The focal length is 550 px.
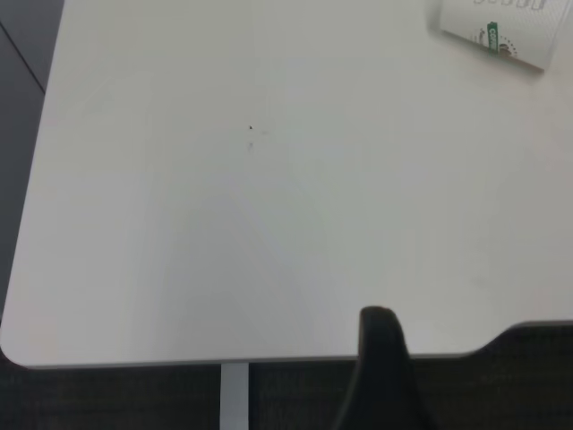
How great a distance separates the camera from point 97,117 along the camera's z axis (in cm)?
58.0

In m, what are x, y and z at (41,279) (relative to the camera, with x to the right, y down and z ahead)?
(-0.229, 0.053, 0.505)

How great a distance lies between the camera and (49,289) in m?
0.501

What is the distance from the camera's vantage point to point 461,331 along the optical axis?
47.4 centimetres

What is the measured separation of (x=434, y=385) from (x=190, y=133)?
89.6 cm

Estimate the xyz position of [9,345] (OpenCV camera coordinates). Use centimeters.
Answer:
(-24.5, 10.7, 48.0)

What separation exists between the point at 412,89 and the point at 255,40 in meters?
0.183

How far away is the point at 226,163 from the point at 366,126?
149 millimetres

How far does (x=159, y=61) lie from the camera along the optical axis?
61.1 centimetres

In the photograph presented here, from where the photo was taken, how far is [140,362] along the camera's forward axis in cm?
47.1

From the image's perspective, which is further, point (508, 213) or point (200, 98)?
point (200, 98)

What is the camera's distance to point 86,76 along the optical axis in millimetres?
604

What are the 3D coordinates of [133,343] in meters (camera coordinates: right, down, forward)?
(-0.137, 0.106, 0.477)

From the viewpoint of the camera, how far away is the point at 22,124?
2.718 ft

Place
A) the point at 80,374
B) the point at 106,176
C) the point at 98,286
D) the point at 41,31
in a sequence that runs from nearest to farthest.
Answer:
the point at 98,286, the point at 106,176, the point at 41,31, the point at 80,374

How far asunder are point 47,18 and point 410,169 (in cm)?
56.8

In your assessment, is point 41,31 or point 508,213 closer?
point 508,213

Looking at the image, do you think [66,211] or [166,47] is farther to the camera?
[166,47]

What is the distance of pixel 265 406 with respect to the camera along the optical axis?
121.0cm

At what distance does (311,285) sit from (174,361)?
5.34 inches

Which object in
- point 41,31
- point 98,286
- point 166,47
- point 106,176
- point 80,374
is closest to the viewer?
point 98,286

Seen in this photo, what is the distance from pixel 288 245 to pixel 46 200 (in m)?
0.242

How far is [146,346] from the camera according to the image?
47.6 cm
